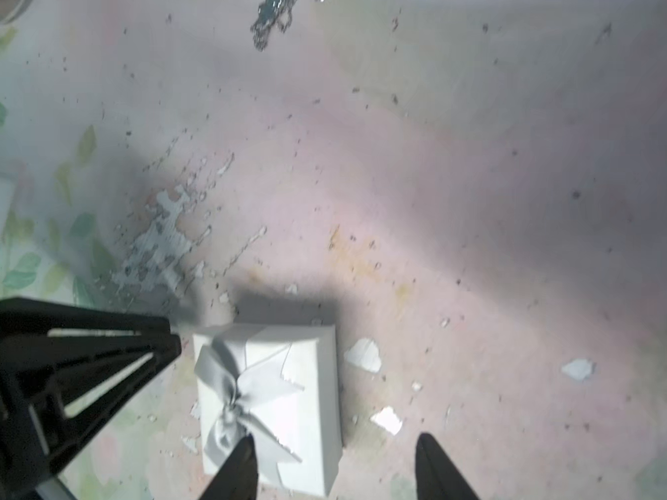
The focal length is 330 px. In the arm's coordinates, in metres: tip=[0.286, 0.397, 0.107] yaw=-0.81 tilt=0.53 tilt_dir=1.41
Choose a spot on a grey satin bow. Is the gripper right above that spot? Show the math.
Grey satin bow: at (259, 384)
Spot straight below the gripper: (386, 349)
Gap right in the image ≈ -0.056 m
Gap up in the image ≈ -0.012 m
Image right, in the arm's axes = (cos(yaw), sin(yaw)) = (cos(-0.81), sin(-0.81)) = (0.689, -0.724)
Image up, in the arm's axes = (-sin(yaw), cos(yaw)) = (0.724, 0.689)
Move = gap right · image right + gap up · image up = -0.056 · (0.689, -0.724) + (-0.012) · (0.724, 0.689) = (-0.047, 0.032) m
Target = tip + move = (0.286, 0.397) + (-0.047, 0.032) = (0.239, 0.429) m
Distance to move = √((-0.047)² + 0.032²) = 0.057 m
Lined up (within 0.02 m)? 0.057 ≥ 0.02, so no
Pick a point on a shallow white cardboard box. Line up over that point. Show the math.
Shallow white cardboard box: at (302, 417)
Spot straight below the gripper: (386, 349)
Gap right in the image ≈ -0.034 m
Gap up in the image ≈ -0.024 m
Image right, in the arm's axes = (cos(yaw), sin(yaw)) = (cos(-0.81), sin(-0.81)) = (0.689, -0.724)
Image up, in the arm's axes = (-sin(yaw), cos(yaw)) = (0.724, 0.689)
Move = gap right · image right + gap up · image up = -0.034 · (0.689, -0.724) + (-0.024) · (0.724, 0.689) = (-0.041, 0.008) m
Target = tip + move = (0.286, 0.397) + (-0.041, 0.008) = (0.245, 0.405) m
Distance to move = √((-0.041)² + 0.008²) = 0.042 m
Lined up already (within 0.02 m)? 0.042 ≥ 0.02, so no
